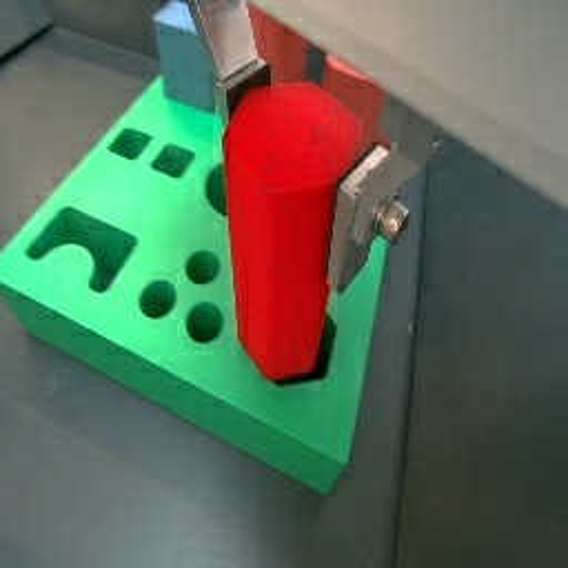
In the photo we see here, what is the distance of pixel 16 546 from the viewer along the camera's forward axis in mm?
188

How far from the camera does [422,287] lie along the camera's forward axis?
0.284 m

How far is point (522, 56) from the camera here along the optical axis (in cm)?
5.5

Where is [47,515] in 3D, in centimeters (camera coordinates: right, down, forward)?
(-13.1, 9.9, 19.5)

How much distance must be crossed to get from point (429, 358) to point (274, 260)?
6.38 inches

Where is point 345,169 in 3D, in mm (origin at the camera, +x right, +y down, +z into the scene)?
(23, -29, 119)

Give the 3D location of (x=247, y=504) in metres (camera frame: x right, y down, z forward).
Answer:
(-0.018, 0.099, 0.206)

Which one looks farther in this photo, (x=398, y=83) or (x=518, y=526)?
(x=518, y=526)

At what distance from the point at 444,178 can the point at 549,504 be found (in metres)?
0.237

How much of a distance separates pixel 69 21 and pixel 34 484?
43.8 cm

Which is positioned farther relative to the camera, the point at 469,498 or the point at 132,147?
the point at 132,147

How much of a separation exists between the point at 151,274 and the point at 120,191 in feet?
0.214

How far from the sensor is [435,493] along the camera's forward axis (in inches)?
7.63

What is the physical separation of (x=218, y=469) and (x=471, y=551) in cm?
14.0

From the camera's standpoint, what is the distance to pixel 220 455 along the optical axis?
21.7 cm

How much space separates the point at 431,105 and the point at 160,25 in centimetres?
26.6

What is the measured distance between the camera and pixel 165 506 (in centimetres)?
20.2

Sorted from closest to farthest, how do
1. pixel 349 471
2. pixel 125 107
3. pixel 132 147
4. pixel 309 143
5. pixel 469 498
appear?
pixel 309 143, pixel 469 498, pixel 349 471, pixel 132 147, pixel 125 107

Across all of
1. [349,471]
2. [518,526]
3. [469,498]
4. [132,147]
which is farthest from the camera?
[132,147]

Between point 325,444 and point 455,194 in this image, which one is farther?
point 455,194

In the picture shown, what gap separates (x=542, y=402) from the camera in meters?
0.178

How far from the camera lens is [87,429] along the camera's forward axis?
219 mm

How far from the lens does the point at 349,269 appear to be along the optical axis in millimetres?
135
